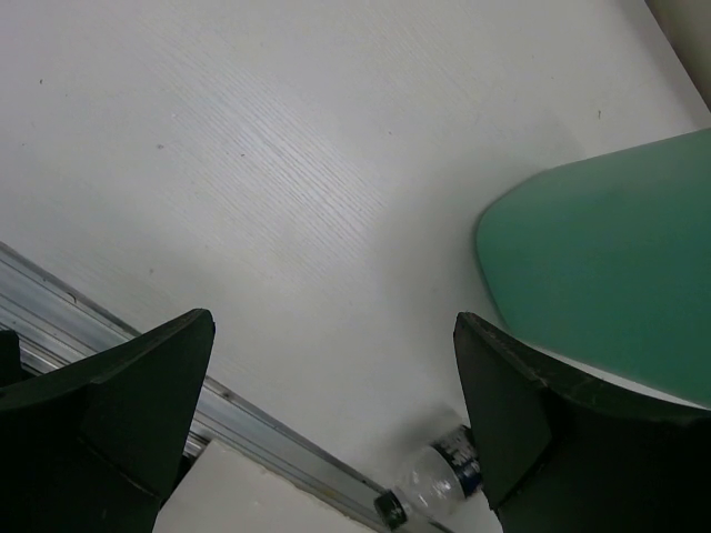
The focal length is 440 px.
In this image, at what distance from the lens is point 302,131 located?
1.336ft

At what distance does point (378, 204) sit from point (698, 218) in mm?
257

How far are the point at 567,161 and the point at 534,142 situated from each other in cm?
5.6

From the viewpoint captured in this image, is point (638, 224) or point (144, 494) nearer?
point (144, 494)

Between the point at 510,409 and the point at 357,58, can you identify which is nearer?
the point at 510,409

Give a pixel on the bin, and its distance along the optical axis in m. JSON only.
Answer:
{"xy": [611, 289], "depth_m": 0.319}

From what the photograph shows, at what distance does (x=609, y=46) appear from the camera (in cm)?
54.5

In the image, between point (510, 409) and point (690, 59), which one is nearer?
point (510, 409)

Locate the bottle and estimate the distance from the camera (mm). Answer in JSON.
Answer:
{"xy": [439, 482], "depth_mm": 365}

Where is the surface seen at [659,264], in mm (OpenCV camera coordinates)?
(206, -4, 285)

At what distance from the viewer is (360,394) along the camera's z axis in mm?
448

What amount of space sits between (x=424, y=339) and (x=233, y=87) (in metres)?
0.313

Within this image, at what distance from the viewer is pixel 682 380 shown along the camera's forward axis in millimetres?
287

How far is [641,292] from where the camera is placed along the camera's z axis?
29.8 centimetres

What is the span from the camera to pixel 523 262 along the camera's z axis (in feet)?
1.337

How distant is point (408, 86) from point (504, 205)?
0.160m

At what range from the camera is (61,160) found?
337mm

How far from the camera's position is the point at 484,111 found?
0.481m

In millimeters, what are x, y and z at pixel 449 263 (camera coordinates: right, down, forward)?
(112, -8, 478)
